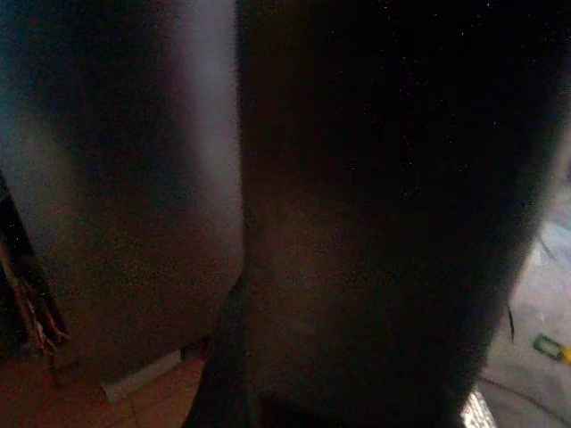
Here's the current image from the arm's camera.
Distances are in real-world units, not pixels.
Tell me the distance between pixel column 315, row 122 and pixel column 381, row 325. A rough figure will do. I get 4 cm.
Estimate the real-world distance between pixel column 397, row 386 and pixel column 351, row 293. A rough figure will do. The distance is about 2 cm.
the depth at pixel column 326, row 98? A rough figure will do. Looks like 7 cm.
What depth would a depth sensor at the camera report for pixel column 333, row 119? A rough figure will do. 7 cm or so.
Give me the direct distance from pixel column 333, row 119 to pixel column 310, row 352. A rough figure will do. Somewhere around 5 cm.
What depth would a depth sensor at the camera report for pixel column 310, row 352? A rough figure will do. The depth is 7 cm.
